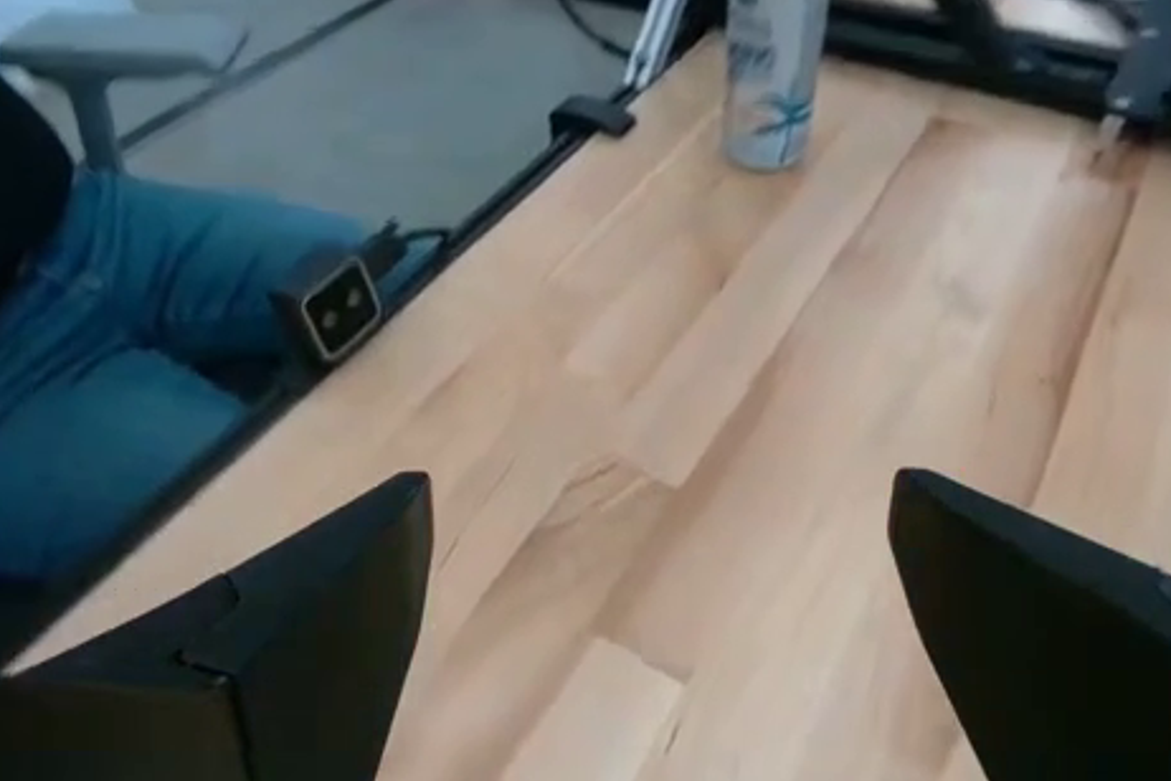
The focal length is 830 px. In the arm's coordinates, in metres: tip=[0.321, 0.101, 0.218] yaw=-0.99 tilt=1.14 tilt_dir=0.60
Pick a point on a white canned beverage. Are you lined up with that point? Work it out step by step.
White canned beverage: at (774, 31)
Going straight down, the gripper lands: below the picture
Error right in the picture ≈ 0.086 m
Error up in the picture ≈ 0.404 m
Picture right, in the arm's axes = (cos(yaw), sin(yaw)) = (cos(-0.99), sin(-0.99)) = (0.549, -0.836)
Picture up, in the arm's axes = (-sin(yaw), cos(yaw)) = (0.836, 0.549)
Move = error right × picture right + error up × picture up = 0.086 × (0.549, -0.836) + 0.404 × (0.836, 0.549) = (0.385, 0.150) m
New position = tip + move = (0.321, 0.101) + (0.385, 0.150) = (0.706, 0.251) m
Distance to move = √(0.385² + 0.150²) = 0.413 m
Lined up (within 0.02 m)? 0.413 ≥ 0.02, so no
